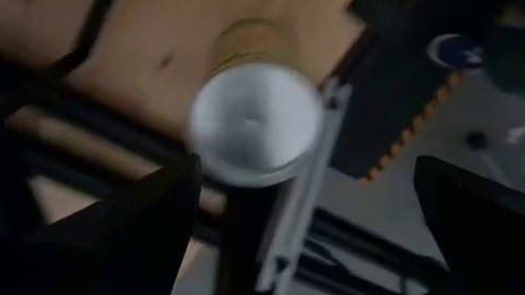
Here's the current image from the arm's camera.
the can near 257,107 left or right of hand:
left
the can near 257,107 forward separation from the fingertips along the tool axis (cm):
7
